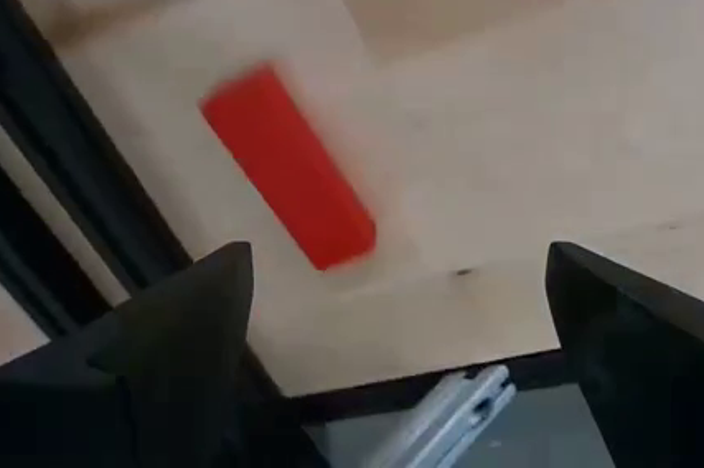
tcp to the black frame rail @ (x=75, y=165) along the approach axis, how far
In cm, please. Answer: 9.7 cm
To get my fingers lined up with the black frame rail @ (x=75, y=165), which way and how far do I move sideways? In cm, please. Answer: left 11.9 cm
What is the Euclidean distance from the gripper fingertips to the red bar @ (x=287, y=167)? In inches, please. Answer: 4.2 in
